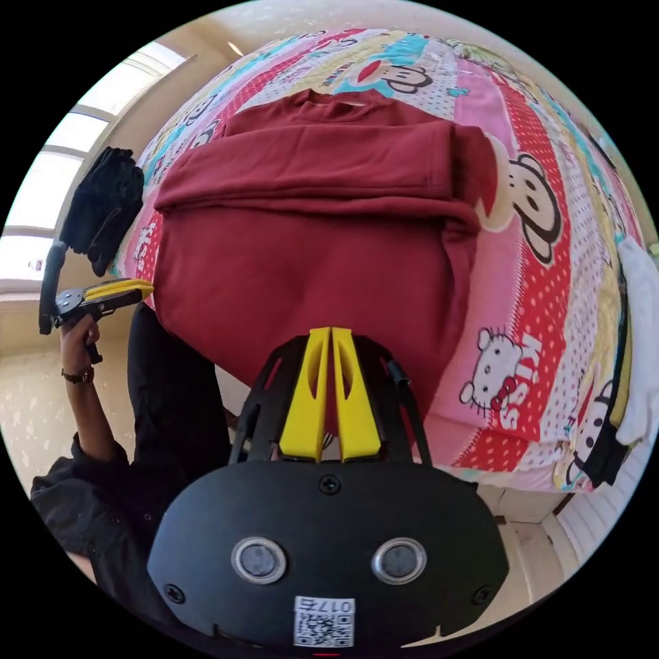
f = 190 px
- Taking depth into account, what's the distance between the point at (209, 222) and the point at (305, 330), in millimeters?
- 234 millimeters
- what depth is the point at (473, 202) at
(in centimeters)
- 13.9 centimeters
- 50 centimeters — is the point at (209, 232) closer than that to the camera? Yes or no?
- yes
